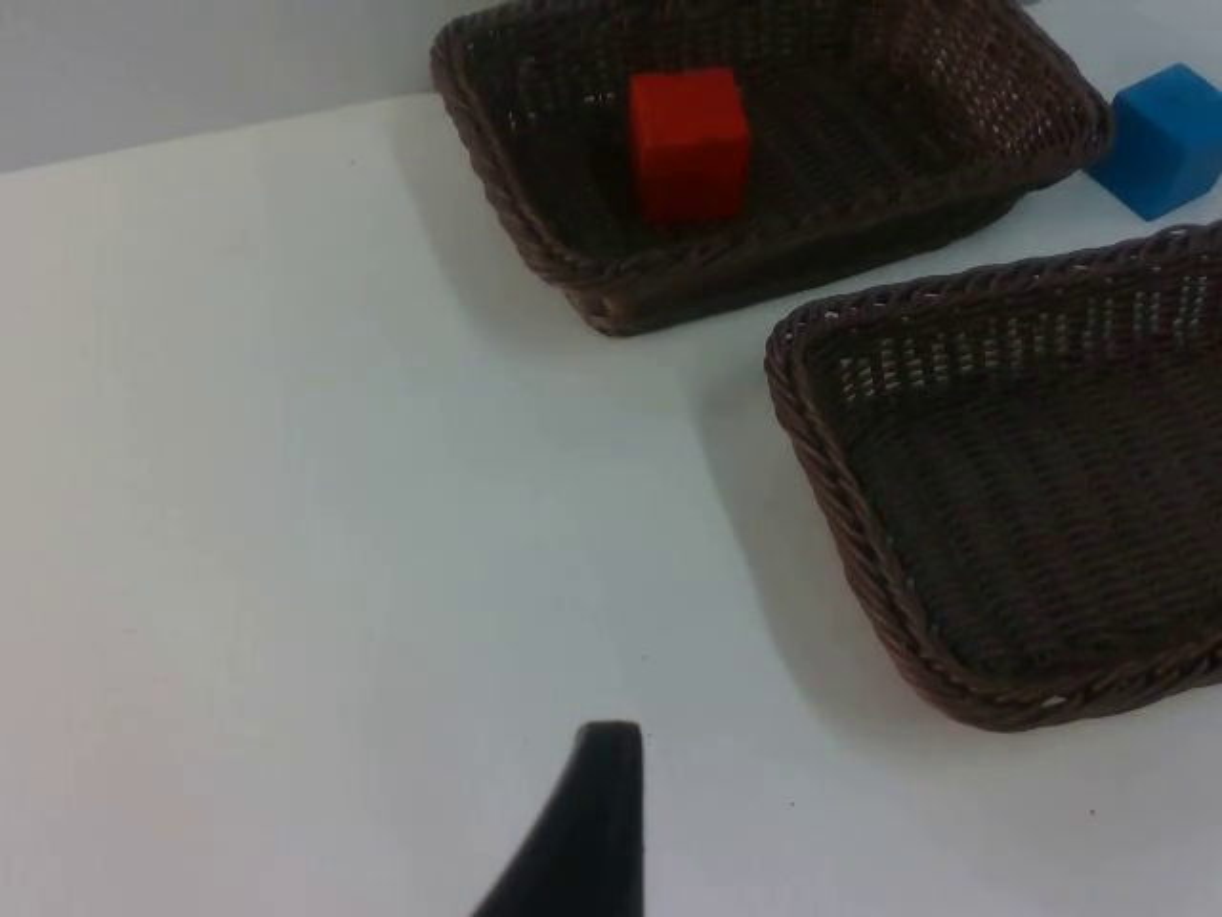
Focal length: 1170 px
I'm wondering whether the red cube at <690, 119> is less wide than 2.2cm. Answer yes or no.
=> no
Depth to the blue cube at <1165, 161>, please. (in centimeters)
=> 58.4cm.
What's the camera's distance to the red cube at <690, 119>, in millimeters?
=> Around 537mm.
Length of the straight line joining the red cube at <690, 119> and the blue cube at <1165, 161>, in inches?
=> Around 9.5in, point to point.
